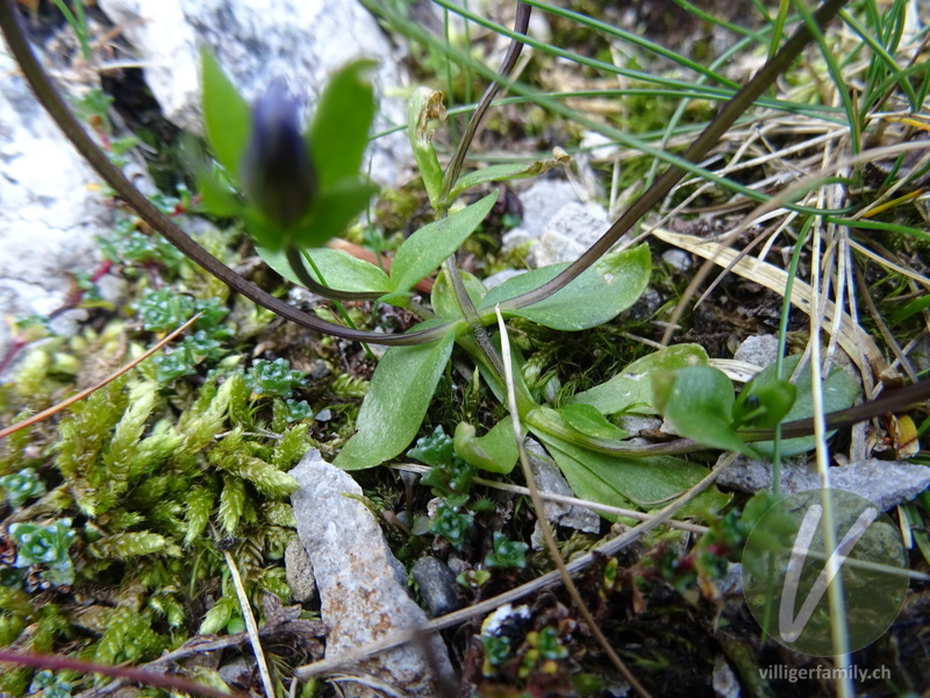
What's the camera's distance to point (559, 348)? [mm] Approximately 115 millimetres.
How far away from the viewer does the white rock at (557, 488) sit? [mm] Approximately 100 millimetres.
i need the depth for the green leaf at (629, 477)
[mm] Approximately 98 millimetres.
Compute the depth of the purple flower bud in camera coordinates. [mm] Approximately 62 millimetres.
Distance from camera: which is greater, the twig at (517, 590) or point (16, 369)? Point (16, 369).
